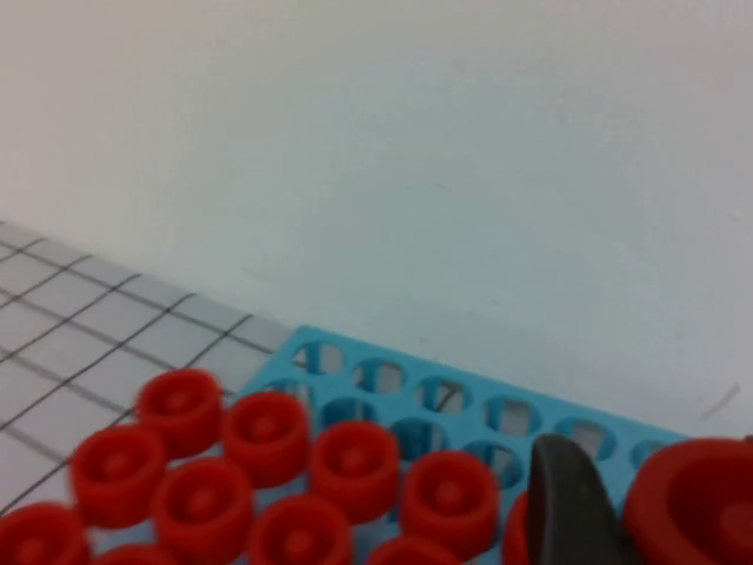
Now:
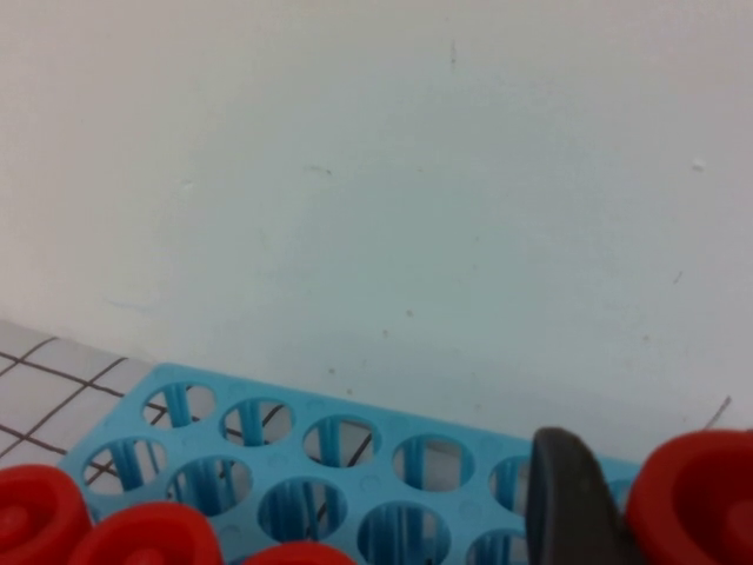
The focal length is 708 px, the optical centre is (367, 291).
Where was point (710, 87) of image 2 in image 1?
[744, 161]
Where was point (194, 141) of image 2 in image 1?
[337, 156]
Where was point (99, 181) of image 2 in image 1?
[252, 177]
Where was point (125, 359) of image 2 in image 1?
[251, 316]
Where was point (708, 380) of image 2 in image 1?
[724, 372]
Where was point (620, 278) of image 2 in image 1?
[664, 290]
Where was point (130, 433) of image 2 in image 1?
[287, 375]
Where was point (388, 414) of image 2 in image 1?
[476, 378]
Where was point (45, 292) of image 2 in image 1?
[190, 257]
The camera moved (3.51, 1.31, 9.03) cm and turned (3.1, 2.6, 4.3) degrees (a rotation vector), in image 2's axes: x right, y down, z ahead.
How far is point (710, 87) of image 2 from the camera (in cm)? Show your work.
Match in image 1: (744, 161)
Lens distortion: small
Without the rotation = (744, 161) rotated by (-3.1, -2.6, -4.3) degrees = (692, 177)
Parallax in y = 177 - 87 = 90 px
Pixels from centre = 177 - 291 = -114 px
Depth = (focal length * move down - pixels from centre * move ahead) / parallax = (708 * 1.31 - (-114) * 9.03) / 90 = (927.48 - (-1029.42)) / 90 = 1956.9 / 90 = 21.7 cm
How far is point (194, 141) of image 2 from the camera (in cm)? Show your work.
Match in image 1: (337, 156)
Lens distortion: small
Without the rotation = (337, 156) rotated by (-3.1, -2.6, -4.3) degrees = (297, 199)
Parallax in x = 297 - 194 = 103 px
Pixels from centre = 297 - 367 = -70 px
Depth = (focal length * move right - pixels from centre * move ahead) / parallax = (708 * 3.51 - (-70) * 9.03) / 103 = (2485.08 - (-632.1)) / 103 = 3117.18 / 103 = 30.3 cm
